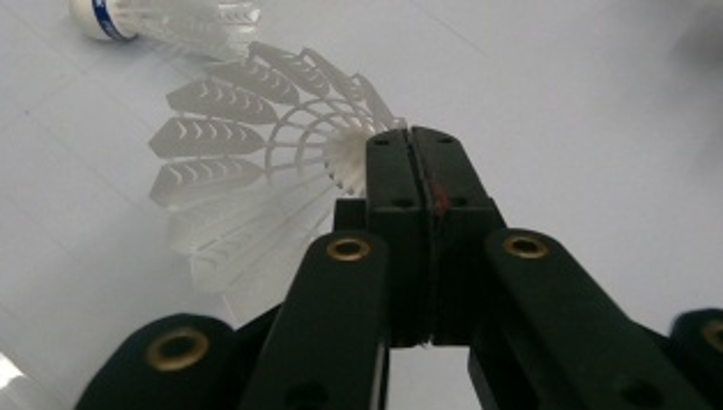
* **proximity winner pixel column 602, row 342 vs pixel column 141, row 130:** Pixel column 602, row 342
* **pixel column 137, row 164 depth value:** 270 millimeters
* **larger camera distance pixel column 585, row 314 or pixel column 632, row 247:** Pixel column 632, row 247
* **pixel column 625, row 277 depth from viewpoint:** 333 millimeters
